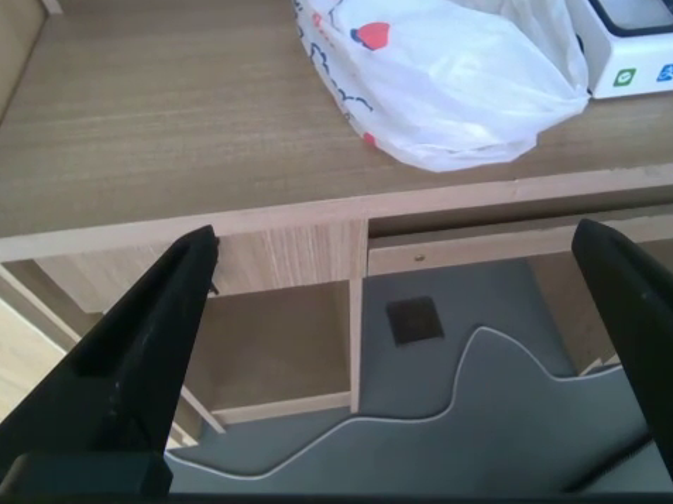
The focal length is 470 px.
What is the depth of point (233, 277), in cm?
45.0
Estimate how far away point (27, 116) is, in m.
0.42
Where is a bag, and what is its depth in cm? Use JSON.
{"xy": [452, 71], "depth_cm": 31.5}
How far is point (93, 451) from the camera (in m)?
0.07
